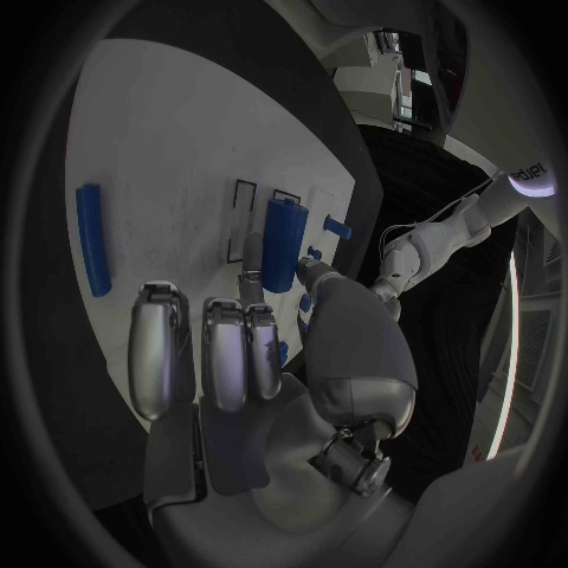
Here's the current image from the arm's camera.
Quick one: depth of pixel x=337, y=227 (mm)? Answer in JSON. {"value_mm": 227}
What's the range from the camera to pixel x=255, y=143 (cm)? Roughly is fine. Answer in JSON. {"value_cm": 11}
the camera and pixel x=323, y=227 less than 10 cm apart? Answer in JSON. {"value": false}
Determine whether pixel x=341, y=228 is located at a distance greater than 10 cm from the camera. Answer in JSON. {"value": true}
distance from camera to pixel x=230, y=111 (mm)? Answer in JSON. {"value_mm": 88}
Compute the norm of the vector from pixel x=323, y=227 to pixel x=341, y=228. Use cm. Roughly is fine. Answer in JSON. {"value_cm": 3}
